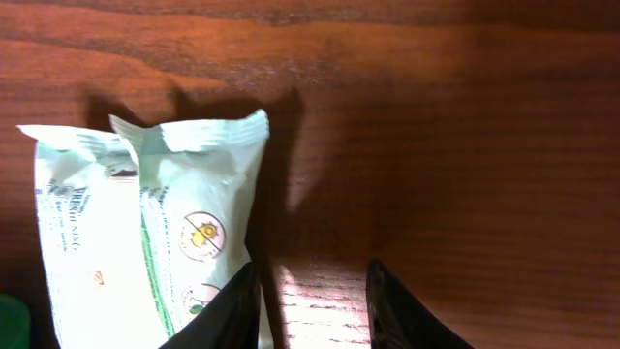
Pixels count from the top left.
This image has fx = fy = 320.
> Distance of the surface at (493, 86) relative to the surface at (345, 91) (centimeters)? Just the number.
4.4
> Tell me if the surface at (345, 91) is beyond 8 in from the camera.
nope
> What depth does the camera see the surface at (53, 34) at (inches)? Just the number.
4.7
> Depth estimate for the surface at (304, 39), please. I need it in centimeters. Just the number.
10.3
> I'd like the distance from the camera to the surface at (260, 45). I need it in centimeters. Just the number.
10.6
